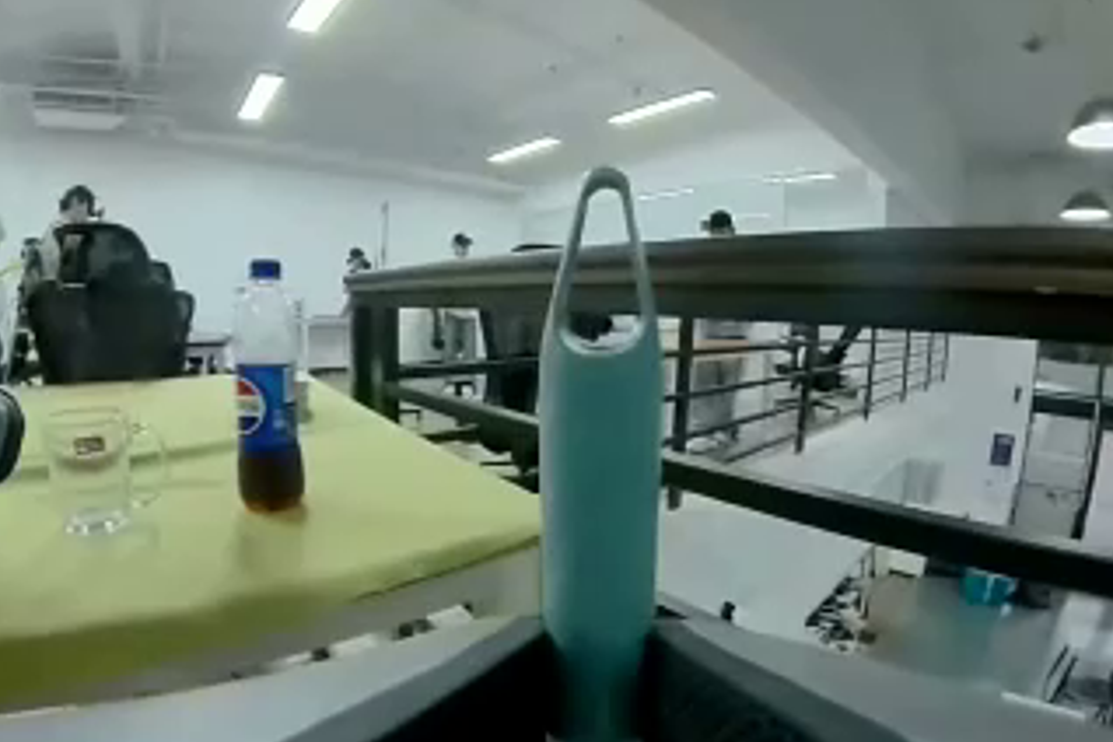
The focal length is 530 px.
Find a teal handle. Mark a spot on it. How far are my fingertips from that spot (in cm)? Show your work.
Where the fingertips would meet: at (567, 606), depth ≈ 10.7 cm
Teal handle: at (600, 390), depth ≈ 8.2 cm
Ahead = object depth - fingertip depth = 8.2 - 10.7 = -2.5 cm
Right of the fingertips ≈ 0.7 cm
Down from the fingertips ≈ -4.8 cm
Total distance = sqrt(ahead^2 + right^2 + down^2) = sqrt((-2.5)^2 + 0.7^2 + (-4.8)^2) = 5.5 cm
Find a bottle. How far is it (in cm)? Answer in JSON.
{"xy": [267, 358], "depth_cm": 42.1}
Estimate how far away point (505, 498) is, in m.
0.515
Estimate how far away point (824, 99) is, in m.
2.702
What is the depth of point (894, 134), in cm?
342.0
